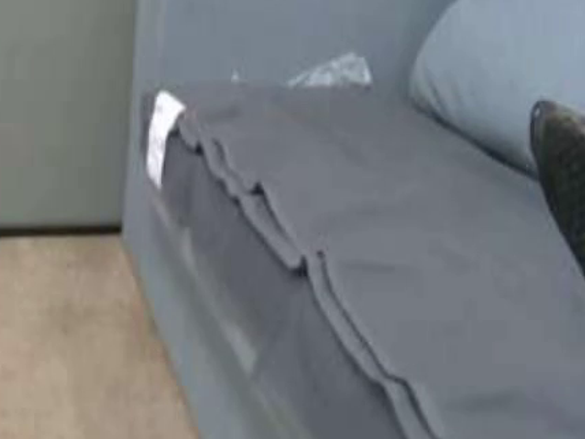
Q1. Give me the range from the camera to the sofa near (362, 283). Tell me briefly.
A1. The sofa near (362, 283) appears at a camera distance of 50.4 cm.

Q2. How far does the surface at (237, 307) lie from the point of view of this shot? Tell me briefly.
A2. The range from the camera to the surface at (237, 307) is 61.5 cm.

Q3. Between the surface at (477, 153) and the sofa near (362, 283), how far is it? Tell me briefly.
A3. The estimated distance from the surface at (477, 153) to the sofa near (362, 283) is 42.9 cm.

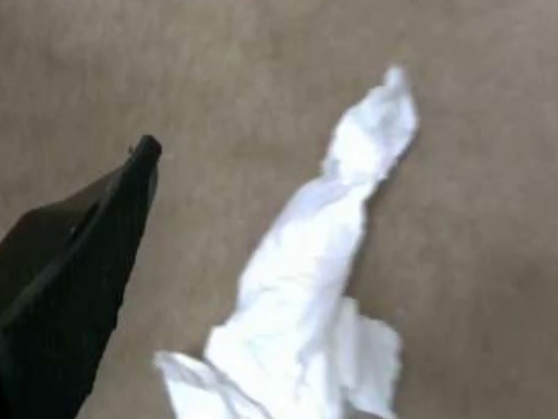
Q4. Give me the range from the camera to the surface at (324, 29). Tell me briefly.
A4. The surface at (324, 29) appears at a camera distance of 29.6 cm.

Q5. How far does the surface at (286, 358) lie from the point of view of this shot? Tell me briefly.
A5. The range from the camera to the surface at (286, 358) is 23.7 cm.

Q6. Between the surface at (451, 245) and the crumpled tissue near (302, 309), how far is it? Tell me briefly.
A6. The estimated distance from the surface at (451, 245) to the crumpled tissue near (302, 309) is 8.4 cm.

